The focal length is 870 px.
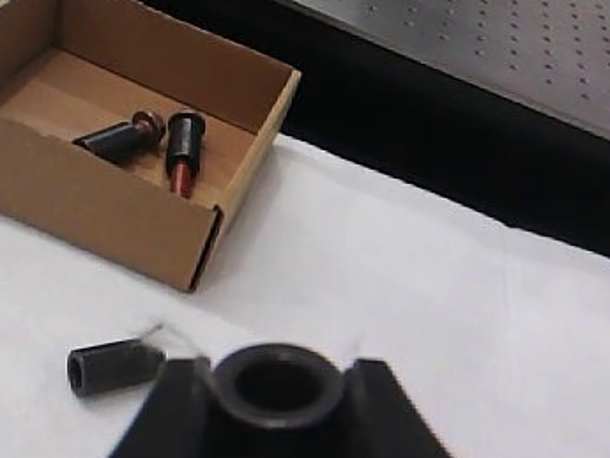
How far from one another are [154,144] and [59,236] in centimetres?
9.1

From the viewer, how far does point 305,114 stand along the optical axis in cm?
56.9

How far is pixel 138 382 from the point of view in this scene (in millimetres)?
341

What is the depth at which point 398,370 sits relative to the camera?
403mm

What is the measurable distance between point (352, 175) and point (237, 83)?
0.291 feet

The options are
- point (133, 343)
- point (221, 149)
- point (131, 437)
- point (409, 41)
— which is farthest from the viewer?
point (409, 41)

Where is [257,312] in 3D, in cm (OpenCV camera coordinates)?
(-2.2, 3.8, 40.0)

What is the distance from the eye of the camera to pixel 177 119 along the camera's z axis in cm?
46.8

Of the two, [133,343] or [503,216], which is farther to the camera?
[503,216]

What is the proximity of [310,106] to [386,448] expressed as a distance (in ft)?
1.589

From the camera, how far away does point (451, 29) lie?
0.593 m

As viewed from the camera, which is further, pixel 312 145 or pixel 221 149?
pixel 312 145

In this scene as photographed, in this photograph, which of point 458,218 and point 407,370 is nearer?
point 407,370

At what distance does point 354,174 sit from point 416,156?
0.223 feet

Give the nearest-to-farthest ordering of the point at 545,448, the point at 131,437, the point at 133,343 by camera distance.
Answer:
the point at 131,437 → the point at 133,343 → the point at 545,448

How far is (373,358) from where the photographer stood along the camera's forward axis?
403 millimetres

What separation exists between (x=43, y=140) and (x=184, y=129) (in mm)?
109

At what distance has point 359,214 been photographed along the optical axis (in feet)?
1.603

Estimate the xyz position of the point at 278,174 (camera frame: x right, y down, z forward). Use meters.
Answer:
(-0.015, -0.032, 0.492)

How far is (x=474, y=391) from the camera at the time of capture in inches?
16.17

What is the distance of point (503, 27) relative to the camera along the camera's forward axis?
24.70 inches

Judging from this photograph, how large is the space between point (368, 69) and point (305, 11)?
0.055 metres

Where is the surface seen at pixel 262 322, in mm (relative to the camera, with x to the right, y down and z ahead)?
(-20, 43, 396)
